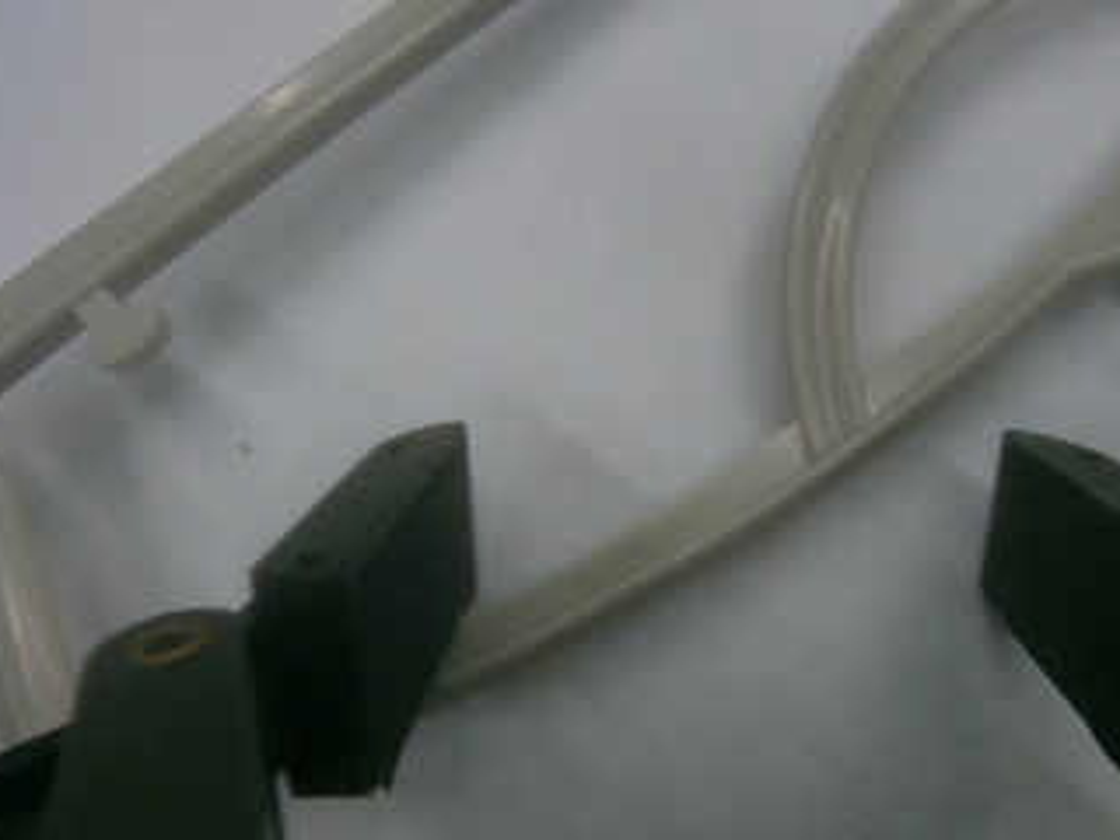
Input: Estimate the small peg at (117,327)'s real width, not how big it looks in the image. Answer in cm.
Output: The small peg at (117,327): about 1.1 cm.
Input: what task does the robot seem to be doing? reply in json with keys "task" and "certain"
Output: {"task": "possibly reaching for or handling a pale plastic part on a white surface", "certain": false}
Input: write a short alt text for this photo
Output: a dark two-fingered gripper is open above some pale grey plastic strips on a white surface.
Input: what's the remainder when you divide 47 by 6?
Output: 5
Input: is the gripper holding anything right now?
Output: no, it looks open and empty
